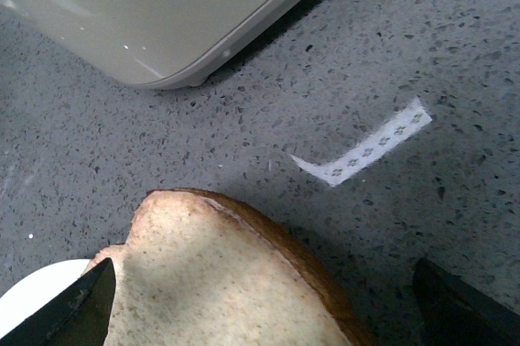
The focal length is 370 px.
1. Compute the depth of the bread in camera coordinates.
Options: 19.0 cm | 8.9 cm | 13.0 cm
8.9 cm
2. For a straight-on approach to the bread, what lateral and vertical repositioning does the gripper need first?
Left: 0.8 cm, then down: 0.2 cm.
